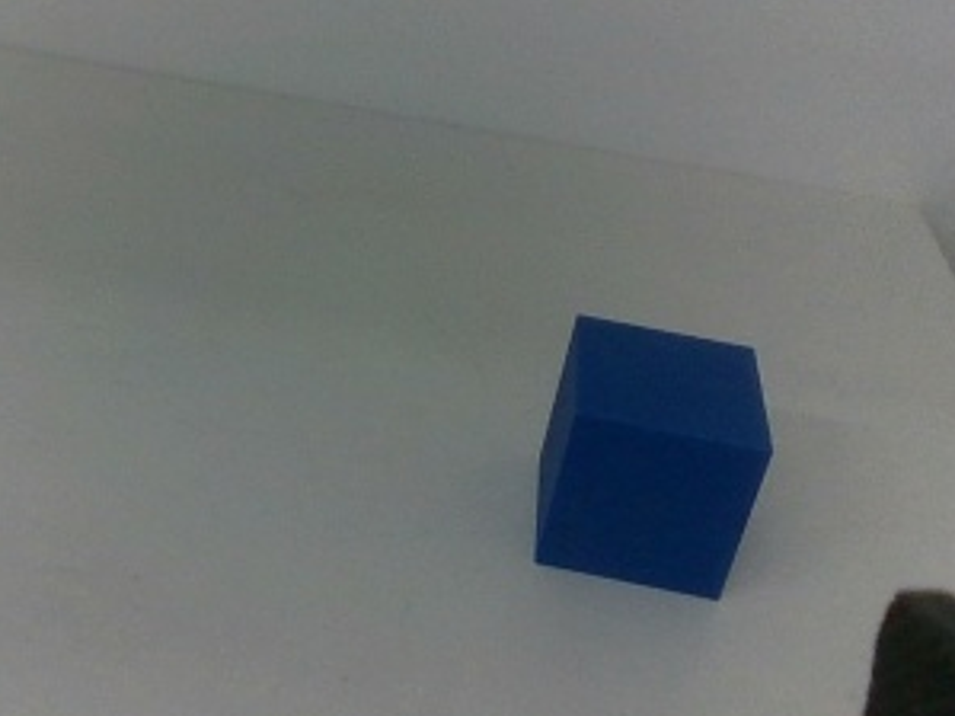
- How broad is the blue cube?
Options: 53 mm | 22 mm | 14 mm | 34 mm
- 53 mm
